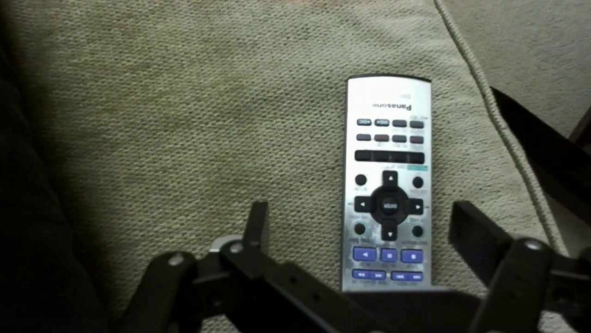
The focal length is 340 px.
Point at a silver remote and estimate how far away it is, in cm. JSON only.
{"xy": [386, 198], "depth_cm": 18.8}
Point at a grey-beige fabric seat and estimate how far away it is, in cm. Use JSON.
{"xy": [187, 88], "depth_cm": 22.0}
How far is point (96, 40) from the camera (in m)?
0.225
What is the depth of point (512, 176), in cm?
22.8
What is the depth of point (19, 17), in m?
0.227
